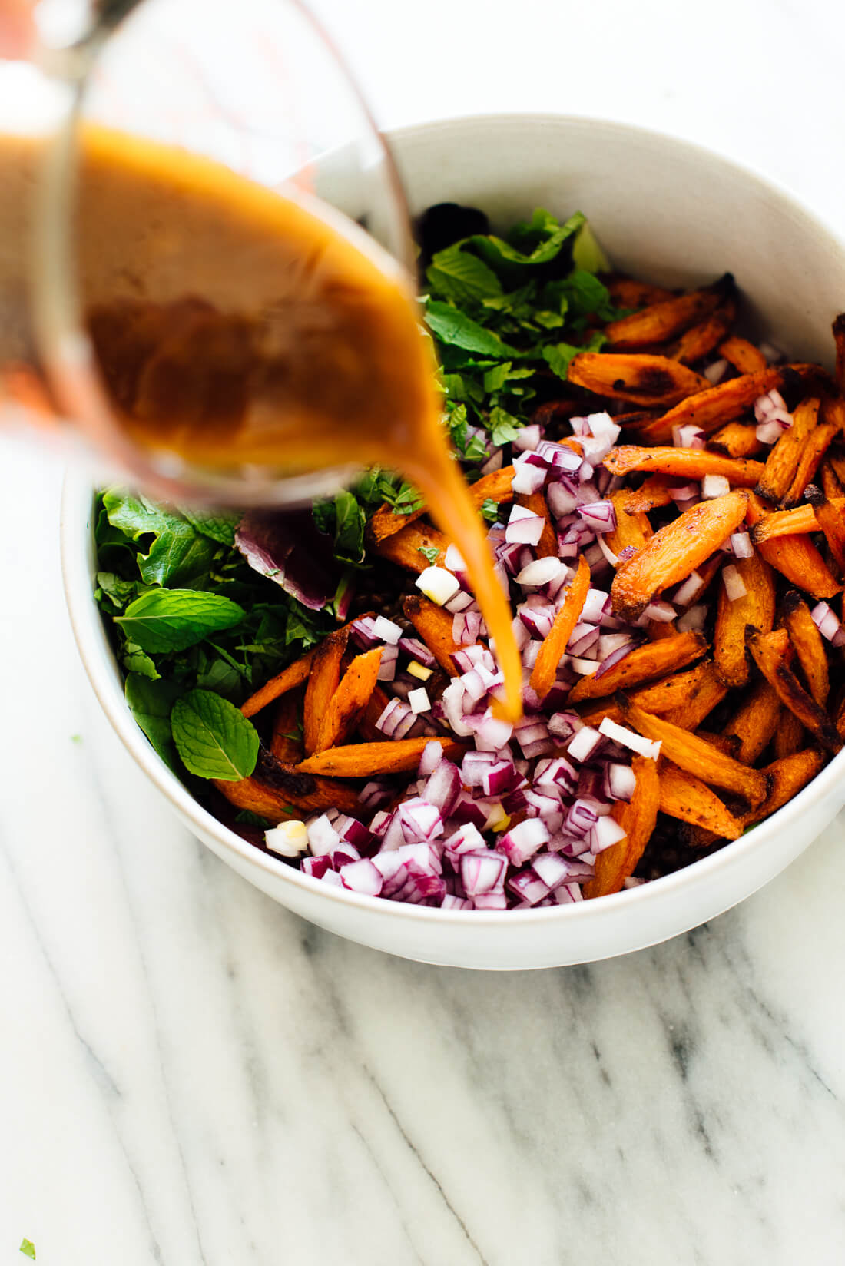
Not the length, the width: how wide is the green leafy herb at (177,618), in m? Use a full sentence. A gripper closing on the green leafy herb at (177,618) needs an opening of about 0.02 metres.
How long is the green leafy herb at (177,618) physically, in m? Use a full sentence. In real life, the green leafy herb at (177,618) is about 0.04 metres long.
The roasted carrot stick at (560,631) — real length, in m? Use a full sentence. The length of the roasted carrot stick at (560,631) is about 0.05 metres.
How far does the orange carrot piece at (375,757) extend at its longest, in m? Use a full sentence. The longest measurement of the orange carrot piece at (375,757) is around 0.05 metres.
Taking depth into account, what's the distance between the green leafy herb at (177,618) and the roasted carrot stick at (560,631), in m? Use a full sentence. Taking depth into account, the green leafy herb at (177,618) and the roasted carrot stick at (560,631) are 0.12 metres apart.
